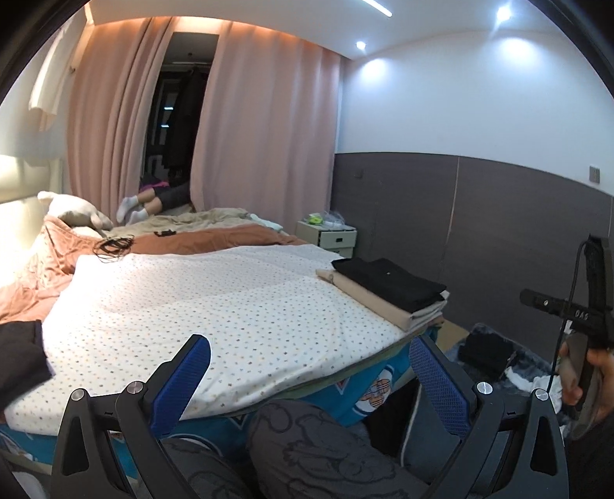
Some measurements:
Prompt: Point to the dotted white bedspread, then give the depth in metres.
Response: 228,307, 0.63m

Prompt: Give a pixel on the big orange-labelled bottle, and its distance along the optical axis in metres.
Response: not in view

Prompt: How far does the surface at 304,362 lie from the point of view of this shot (metres)?
Response: 0.45

Prompt: Camera distance of the surface at 376,283 (metres)?
Response: 0.72

